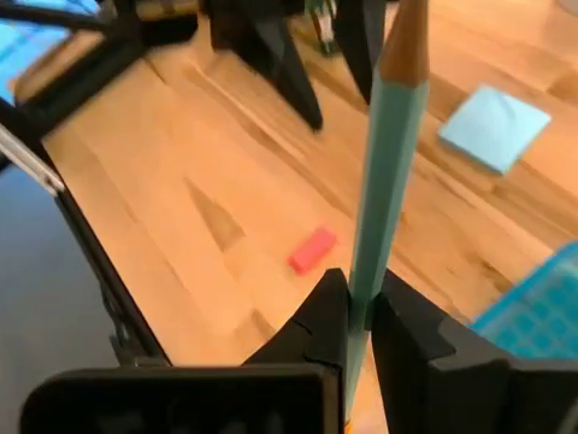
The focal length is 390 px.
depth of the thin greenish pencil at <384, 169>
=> It's about 6.5 centimetres away.
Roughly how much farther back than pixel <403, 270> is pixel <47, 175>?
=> It's 18.7 centimetres farther away.
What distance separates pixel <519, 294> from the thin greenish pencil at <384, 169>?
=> Approximately 27.8 centimetres.
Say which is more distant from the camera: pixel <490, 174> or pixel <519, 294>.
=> That would be pixel <490, 174>.
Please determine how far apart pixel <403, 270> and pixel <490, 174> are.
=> About 12.3 centimetres.
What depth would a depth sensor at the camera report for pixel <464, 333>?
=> Approximately 6.6 centimetres.
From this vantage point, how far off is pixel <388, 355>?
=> Somewhere near 7.6 centimetres.
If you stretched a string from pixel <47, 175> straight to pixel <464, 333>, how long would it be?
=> About 57.9 centimetres, straight-line.
